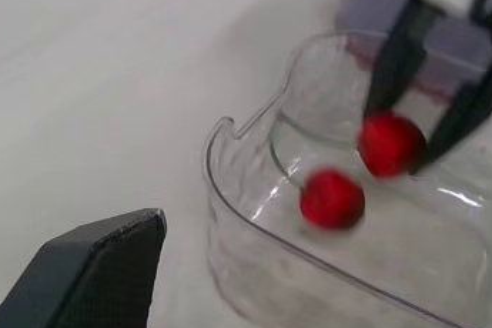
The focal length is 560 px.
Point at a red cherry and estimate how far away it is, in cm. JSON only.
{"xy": [330, 196], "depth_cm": 26.8}
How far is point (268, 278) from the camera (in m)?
0.25
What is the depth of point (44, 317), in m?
0.06
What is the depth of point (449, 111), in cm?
24.6
